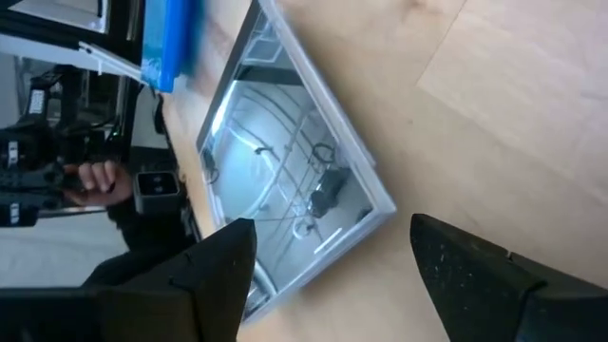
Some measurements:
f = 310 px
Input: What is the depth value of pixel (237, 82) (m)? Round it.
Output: 0.22 m or so.
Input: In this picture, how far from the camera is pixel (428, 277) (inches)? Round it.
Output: 4 in, roughly.
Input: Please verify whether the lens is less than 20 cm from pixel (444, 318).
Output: yes
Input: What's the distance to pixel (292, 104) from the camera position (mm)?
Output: Roughly 172 mm.
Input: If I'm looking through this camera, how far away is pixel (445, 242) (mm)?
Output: I'd estimate 85 mm.
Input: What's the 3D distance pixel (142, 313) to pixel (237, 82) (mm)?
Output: Estimated: 199 mm.
